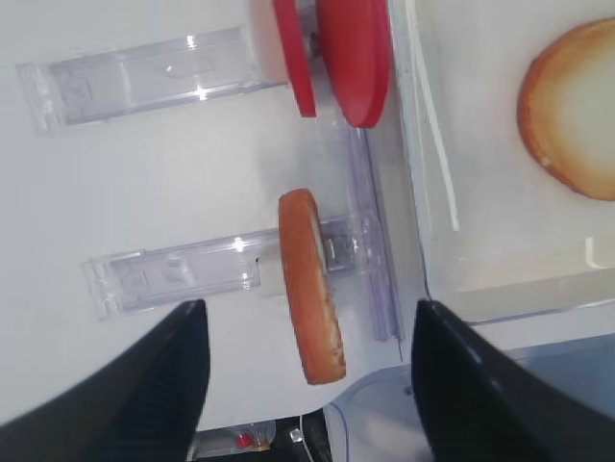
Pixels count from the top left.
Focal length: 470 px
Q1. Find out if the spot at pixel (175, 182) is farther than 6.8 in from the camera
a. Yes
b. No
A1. a

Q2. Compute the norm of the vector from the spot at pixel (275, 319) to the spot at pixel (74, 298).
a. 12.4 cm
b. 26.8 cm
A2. a

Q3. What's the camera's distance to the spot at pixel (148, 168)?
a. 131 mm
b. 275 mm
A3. b

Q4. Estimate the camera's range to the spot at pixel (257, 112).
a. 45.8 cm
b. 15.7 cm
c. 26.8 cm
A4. c

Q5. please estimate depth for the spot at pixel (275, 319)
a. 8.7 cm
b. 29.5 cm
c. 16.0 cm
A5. b

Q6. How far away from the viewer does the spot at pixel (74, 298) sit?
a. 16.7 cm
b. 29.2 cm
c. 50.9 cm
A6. b

